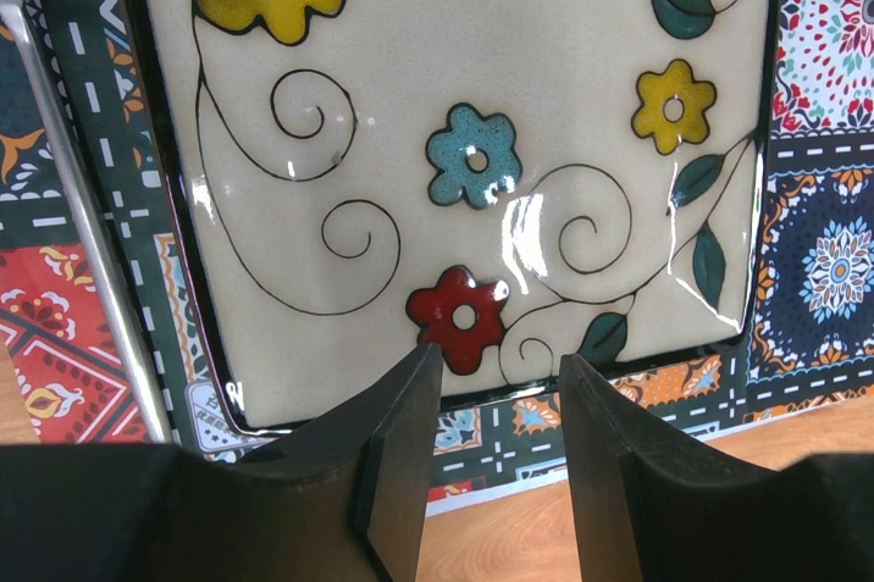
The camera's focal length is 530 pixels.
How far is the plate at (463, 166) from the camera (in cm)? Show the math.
True size: about 21.5 cm
Opposite edges: (176, 214), (758, 214)
Apparent size = 758 - 176 = 582 px
Distance from the camera = focal length * true size / apparent size = 530 * 21.5 / 582 = 19.6 cm
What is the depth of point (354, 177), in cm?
17.6
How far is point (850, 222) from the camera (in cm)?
25.2
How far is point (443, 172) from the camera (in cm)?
18.4
